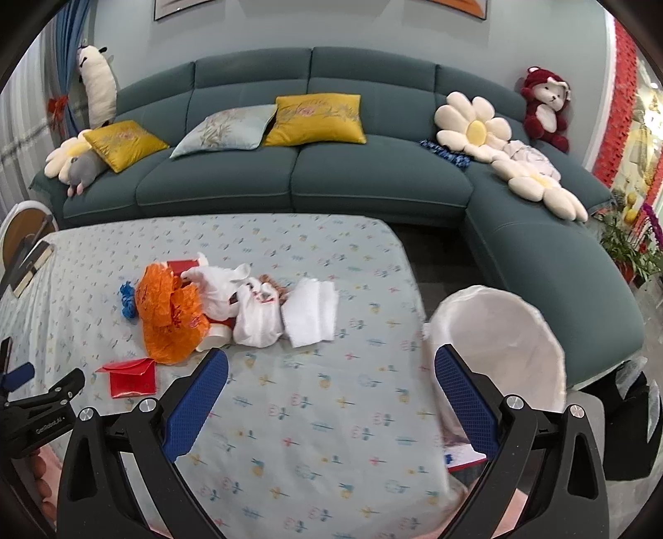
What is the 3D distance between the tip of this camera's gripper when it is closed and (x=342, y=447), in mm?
181

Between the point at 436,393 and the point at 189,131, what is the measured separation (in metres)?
1.607

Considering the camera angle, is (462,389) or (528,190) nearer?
(462,389)

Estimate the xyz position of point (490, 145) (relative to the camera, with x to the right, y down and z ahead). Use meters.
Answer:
(0.883, -0.746, 1.101)

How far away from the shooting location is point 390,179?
0.847 meters

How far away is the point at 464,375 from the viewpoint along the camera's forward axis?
8.5 centimetres

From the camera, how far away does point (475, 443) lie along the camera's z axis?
0.219ft

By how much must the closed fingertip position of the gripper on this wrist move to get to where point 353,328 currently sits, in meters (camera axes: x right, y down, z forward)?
(0.026, 0.031, 0.216)

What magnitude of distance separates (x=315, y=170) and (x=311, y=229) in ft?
1.470

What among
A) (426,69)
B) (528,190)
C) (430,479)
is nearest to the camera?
(430,479)

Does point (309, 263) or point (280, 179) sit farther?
point (280, 179)

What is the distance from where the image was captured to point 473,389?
0.252 feet

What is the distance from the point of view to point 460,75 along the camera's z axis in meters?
1.012

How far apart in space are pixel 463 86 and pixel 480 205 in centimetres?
91.5

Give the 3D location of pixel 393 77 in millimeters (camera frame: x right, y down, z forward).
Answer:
(332, -1110, 1068)

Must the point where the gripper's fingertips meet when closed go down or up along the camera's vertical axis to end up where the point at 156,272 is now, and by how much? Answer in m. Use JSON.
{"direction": "up", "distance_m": 0.045}

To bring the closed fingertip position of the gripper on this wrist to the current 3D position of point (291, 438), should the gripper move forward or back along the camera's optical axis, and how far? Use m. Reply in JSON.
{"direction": "forward", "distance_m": 0.112}

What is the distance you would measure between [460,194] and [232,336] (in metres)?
0.913

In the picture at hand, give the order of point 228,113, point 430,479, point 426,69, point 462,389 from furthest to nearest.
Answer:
point 426,69 → point 228,113 → point 430,479 → point 462,389

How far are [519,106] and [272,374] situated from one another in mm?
1945

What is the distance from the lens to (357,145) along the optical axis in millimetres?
936

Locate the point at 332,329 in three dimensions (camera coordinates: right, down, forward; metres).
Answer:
(-0.001, 0.068, 0.341)

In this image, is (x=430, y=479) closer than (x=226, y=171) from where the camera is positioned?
Yes

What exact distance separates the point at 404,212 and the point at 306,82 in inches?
36.35

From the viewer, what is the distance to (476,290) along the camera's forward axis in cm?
36.3

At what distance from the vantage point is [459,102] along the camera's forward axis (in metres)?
1.031

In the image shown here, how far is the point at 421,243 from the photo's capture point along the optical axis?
3.895ft
